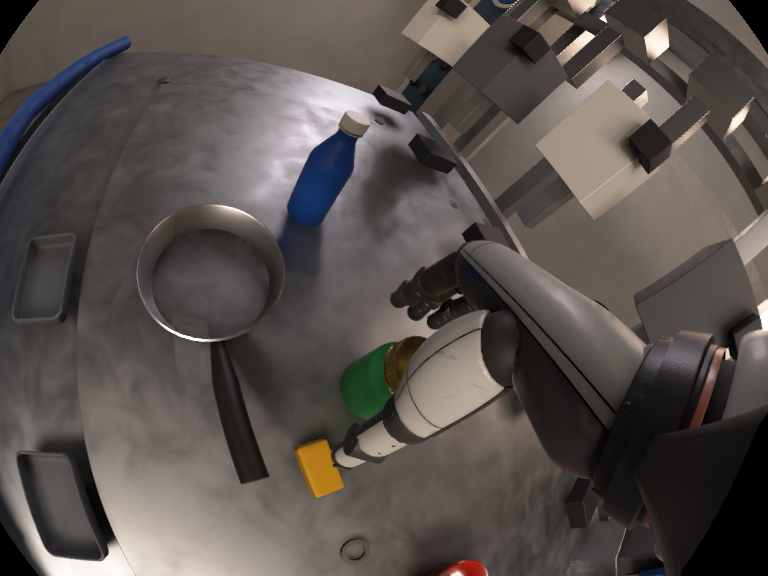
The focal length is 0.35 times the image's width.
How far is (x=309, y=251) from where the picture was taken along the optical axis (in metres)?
0.319

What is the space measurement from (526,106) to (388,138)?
346 mm

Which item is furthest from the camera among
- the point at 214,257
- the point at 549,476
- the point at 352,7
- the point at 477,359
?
the point at 352,7

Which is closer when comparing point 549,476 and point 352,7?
point 549,476

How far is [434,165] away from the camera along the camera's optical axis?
59.1cm

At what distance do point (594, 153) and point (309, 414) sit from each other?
480mm

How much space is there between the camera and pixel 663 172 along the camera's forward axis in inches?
47.49

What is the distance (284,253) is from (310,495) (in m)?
0.256

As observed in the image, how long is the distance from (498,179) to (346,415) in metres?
2.906

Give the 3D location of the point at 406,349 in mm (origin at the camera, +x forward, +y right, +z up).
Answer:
(210, 18, -49)

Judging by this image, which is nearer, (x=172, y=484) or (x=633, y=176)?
(x=172, y=484)

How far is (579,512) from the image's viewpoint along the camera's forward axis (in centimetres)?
28.5

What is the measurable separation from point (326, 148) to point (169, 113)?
0.329 metres

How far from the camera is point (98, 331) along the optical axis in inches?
5.61

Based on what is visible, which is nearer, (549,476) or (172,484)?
(172,484)

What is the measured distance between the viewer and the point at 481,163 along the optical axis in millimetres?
2673

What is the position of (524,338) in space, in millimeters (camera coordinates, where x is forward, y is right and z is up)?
(85, 49, -18)

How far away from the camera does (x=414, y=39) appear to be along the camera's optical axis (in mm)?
497

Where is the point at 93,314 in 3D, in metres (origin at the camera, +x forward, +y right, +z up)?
(0.144, -0.266, -0.024)

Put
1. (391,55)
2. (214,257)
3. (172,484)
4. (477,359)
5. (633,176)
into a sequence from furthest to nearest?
(391,55)
(633,176)
(214,257)
(172,484)
(477,359)

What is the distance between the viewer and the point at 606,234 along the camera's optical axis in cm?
173.5

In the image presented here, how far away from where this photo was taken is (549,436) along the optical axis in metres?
0.066

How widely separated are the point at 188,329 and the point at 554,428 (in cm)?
26.8
